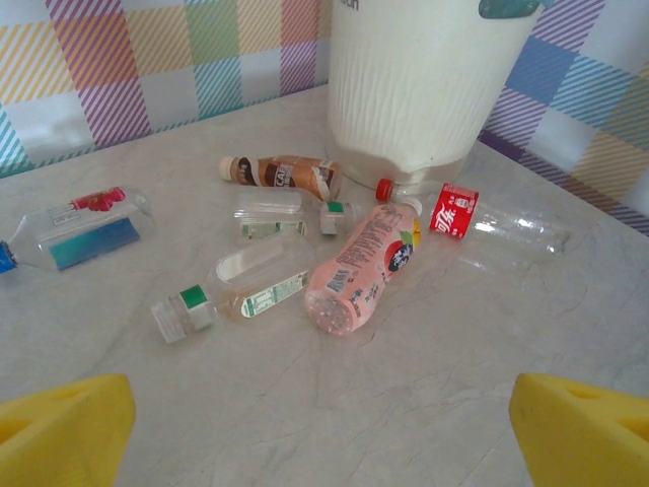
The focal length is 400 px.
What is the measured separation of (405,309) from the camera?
43.9 centimetres

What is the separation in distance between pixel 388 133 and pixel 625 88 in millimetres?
393

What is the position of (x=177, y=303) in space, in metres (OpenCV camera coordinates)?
(-0.129, 0.054, 0.363)

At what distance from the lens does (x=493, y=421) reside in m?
0.36

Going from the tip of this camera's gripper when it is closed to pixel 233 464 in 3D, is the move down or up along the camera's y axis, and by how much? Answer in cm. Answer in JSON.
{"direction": "down", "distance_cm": 14.0}

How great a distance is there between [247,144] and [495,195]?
1.284 feet

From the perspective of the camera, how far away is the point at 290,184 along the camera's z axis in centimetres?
51.0

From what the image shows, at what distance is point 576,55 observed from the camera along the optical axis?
612mm

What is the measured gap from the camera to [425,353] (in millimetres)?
403

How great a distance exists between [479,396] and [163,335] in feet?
0.98

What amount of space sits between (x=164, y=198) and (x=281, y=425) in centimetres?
33.2

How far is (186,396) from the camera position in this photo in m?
0.35

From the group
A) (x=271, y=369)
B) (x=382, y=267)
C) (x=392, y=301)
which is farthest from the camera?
(x=392, y=301)

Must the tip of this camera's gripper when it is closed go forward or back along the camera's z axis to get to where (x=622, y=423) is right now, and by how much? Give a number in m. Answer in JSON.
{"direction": "back", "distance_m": 0.025}

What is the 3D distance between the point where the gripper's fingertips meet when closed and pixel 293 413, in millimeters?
281

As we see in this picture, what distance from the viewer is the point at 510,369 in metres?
0.40

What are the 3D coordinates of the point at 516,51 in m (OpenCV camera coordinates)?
(0.219, -0.214, 0.436)

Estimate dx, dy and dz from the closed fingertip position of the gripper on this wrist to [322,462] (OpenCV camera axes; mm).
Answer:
(3, 143, 231)

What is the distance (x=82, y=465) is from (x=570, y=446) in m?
0.09

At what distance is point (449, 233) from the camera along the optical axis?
0.51m

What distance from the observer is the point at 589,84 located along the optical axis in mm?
615

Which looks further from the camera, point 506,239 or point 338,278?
point 506,239

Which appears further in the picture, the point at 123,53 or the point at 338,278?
the point at 123,53

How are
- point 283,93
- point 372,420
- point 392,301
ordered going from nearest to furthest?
point 372,420
point 392,301
point 283,93

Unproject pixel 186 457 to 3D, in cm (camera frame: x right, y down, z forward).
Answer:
(-10.6, 17.0, 31.7)

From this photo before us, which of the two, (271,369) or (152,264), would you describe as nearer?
(271,369)

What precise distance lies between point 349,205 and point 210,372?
246 mm
